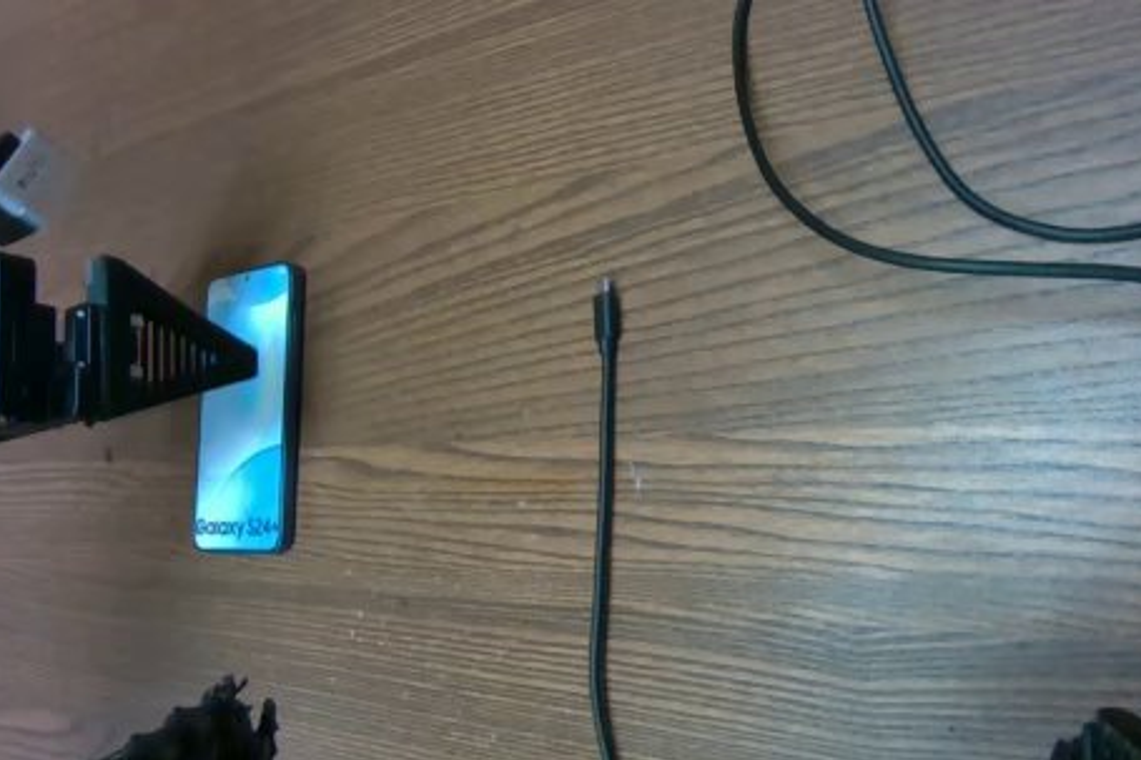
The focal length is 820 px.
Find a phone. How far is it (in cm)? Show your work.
Pixel: (259, 297)
Endpoints: (243, 550), (258, 269)
Apparent span = sqrt((258 - 243)**2 + (550 - 269)**2) = 281 px
True span ~ 15.5 cm
Distance from the camera = focal length * true span / apparent span = 820 * 15.5 / 281 = 45.2 cm
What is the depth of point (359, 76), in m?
0.444
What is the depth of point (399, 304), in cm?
41.4
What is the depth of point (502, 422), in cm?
37.9
